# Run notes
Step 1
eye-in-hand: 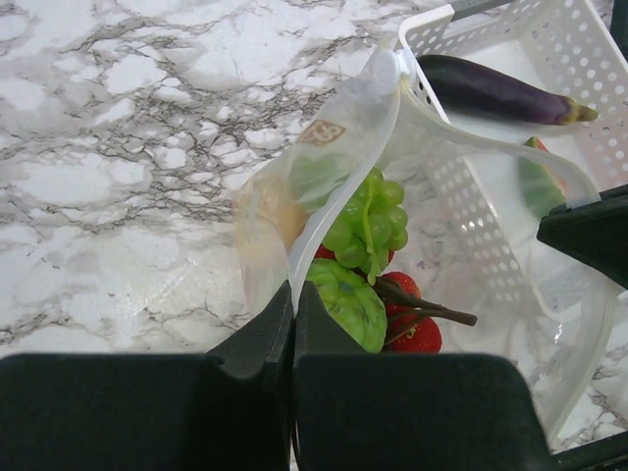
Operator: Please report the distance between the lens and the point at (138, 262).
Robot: That's 351 millimeters.
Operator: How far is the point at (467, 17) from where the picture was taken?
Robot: It's roughly 367 millimeters from the lens.
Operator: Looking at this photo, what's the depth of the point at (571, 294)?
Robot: Approximately 405 millimeters.
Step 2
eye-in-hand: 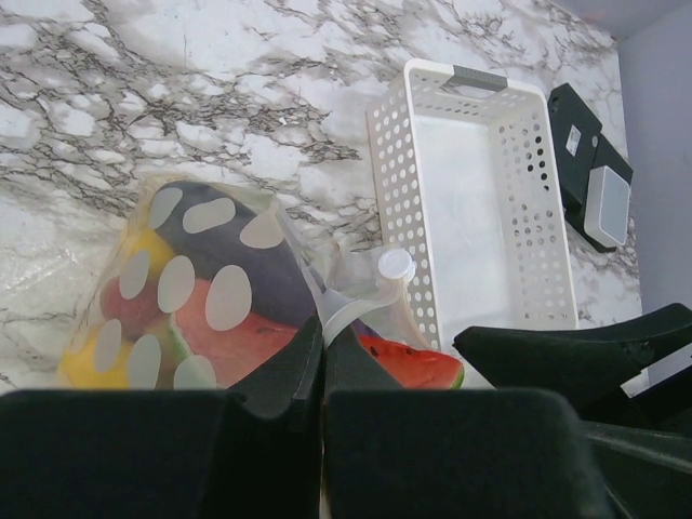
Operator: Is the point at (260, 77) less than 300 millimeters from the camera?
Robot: no
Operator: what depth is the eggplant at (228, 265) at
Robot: Approximately 201 millimeters.
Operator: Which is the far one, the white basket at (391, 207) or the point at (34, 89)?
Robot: Looks like the white basket at (391, 207).
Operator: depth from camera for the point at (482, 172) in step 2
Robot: 541 millimeters.
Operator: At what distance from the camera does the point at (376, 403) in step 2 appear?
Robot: Depth: 33 millimeters.
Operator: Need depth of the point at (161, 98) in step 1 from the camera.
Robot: Estimated at 382 millimeters.
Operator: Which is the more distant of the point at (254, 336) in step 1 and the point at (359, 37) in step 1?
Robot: I'd go with the point at (359, 37) in step 1.
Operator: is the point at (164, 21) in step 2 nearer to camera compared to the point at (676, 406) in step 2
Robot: no
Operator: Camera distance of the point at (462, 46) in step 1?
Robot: Looks like 417 millimeters.
